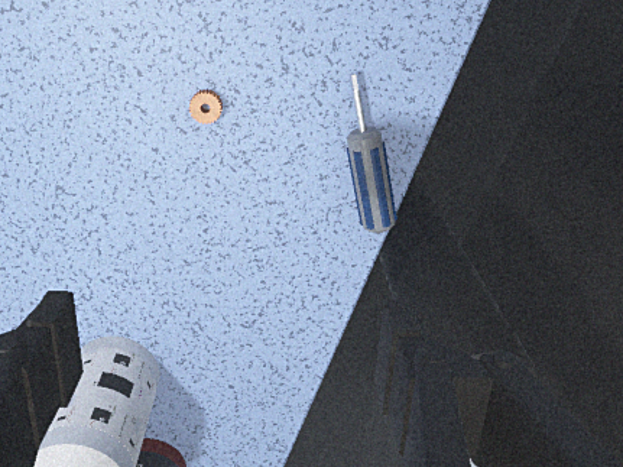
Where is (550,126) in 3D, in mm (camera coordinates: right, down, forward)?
(371, -167, 991)

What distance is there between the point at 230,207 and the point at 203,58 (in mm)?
104

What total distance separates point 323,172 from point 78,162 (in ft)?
0.550

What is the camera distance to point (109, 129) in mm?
408

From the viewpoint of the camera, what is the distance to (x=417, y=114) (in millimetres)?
416

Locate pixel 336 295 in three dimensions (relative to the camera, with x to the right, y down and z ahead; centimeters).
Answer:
(1.8, 4.7, 47.1)

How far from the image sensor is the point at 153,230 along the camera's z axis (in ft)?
1.446

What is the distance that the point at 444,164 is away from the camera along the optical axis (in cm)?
110.7

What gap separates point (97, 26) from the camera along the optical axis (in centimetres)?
38.1

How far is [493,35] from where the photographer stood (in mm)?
1018

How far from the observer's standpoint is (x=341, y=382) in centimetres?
129.8

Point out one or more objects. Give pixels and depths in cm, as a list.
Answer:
- gear [208,100]: 39.3 cm
- bottle [99,425]: 39.1 cm
- screwdriver [369,171]: 40.5 cm

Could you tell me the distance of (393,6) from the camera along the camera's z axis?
0.386 metres
